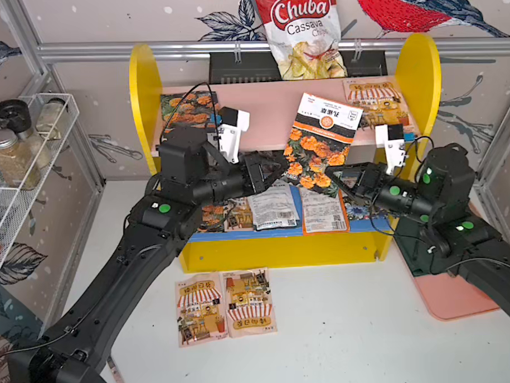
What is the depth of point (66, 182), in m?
1.132
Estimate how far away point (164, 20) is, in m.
0.920
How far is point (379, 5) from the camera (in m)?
0.915
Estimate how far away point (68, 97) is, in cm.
91.0
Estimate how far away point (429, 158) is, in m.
0.582
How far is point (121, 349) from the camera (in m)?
0.895
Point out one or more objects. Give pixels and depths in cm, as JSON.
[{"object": "red Chuba chips bag", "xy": [299, 12], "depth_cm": 83.3}, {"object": "pale spice jar", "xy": [51, 124], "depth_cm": 85.0}, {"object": "black lid spice jar", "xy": [14, 115], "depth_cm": 74.4}, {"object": "tan spice jar", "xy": [13, 157], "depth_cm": 72.5}]
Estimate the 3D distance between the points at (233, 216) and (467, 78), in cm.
71.6
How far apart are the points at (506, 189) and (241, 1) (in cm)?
89.9
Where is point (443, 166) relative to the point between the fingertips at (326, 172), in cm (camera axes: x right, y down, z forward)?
14.5, 0.4, -14.3
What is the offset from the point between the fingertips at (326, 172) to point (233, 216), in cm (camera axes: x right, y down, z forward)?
-18.5, 8.1, 23.3
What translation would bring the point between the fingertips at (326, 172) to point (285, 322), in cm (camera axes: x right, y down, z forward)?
-6.4, 32.5, 22.3
